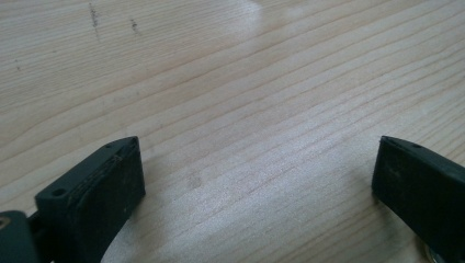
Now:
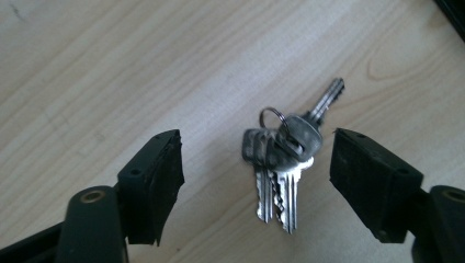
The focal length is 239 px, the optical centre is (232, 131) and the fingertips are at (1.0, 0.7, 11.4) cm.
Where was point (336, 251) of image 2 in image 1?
out of view
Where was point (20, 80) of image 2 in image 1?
[108, 87]
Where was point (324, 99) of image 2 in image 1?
out of view
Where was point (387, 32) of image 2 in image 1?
out of view
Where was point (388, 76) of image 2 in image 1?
out of view
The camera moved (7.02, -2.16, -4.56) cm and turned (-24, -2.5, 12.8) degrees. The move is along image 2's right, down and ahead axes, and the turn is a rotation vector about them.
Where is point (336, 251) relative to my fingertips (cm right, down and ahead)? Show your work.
Match in image 1: out of view, so can't triangulate
Estimated depth ≈ 12.7 cm
Right of the camera = (x - centre x) · depth / focal length = (336 - 232) · 12.7 / 239 = 5.5 cm
Down from the camera = (y - centre y) · depth / focal length = (251 - 131) · 12.7 / 239 = 6.4 cm
Offset = (right, down, depth) - fingertips = (5.5, 6.4, 12.7) - (1.0, 0.7, 11.4) = (4.5, 5.7, 1.3) cm
Would the fingertips close on that exact spot? no
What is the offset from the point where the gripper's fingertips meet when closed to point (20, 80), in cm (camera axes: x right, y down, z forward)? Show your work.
Match in image 1: (108, 87)
Lens distortion: small
Without the rotation = (108, 87) rotated by (24, 2.5, -12.8) degrees = (83, 6)
Shift in y = 6 - 80 = -74 px
Pixels from centre = 6 - 131 = -125 px
Depth = (focal length · move down - pixels from centre · move ahead) / shift = (239 · (-2.16) - (-125) · (-4.56)) / (-74) = (-516.24 - 570) / (-74) = -1086.24 / (-74) = 14.7 cm
Right of the camera ≈ -13.2 cm
Down from the camera ≈ -3.2 cm
Offset = (right, down, depth) - fingertips = (-13.2, -3.2, 14.7) - (1.0, 0.7, 11.4) = (-14.2, -3.9, 3.3) cm
Would the fingertips close on that exact spot? no
